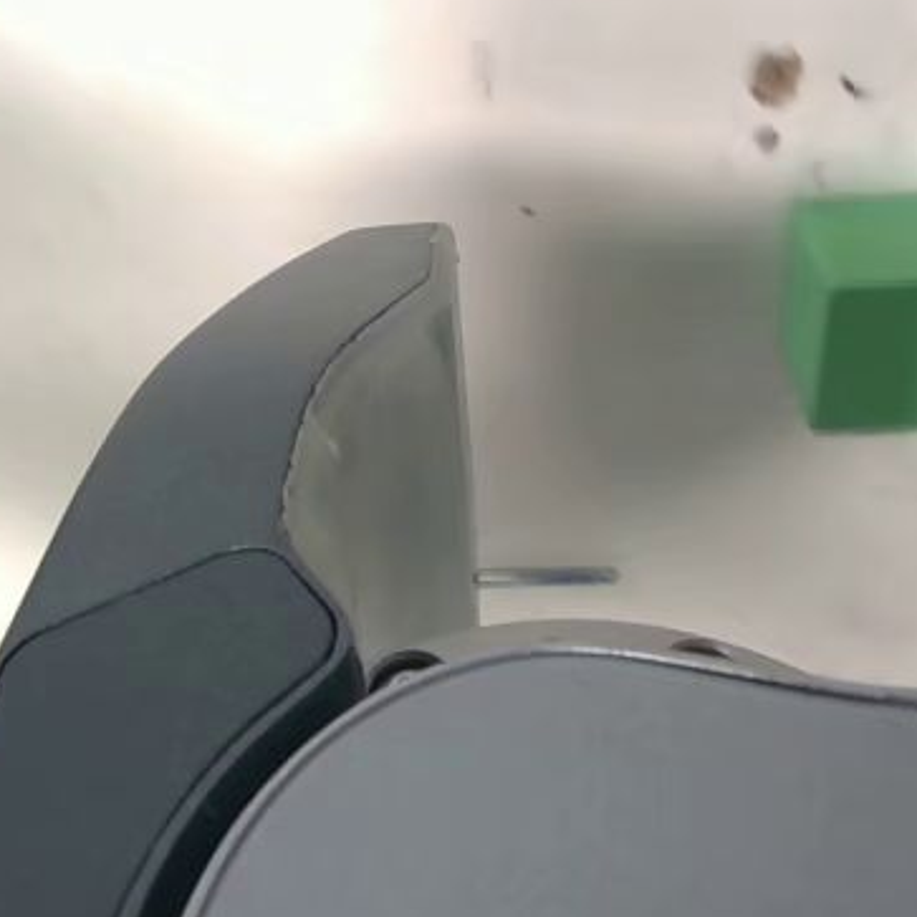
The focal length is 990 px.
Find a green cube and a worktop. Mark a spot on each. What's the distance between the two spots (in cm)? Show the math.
Green cube: at (898, 311), depth ≈ 20.7 cm
Worktop: at (21, 18), depth ≈ 22.1 cm
Difference in the image plane ≈ 20.2 cm
Depth difference = 22.1 - 20.7 = 1.4 cm
Total distance = √(difference in the image plane² + depth difference²) = √(20.2² + 1.4²) = 20.2 cm
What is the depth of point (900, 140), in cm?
22.2
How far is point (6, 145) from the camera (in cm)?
24.0
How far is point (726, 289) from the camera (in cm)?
24.7
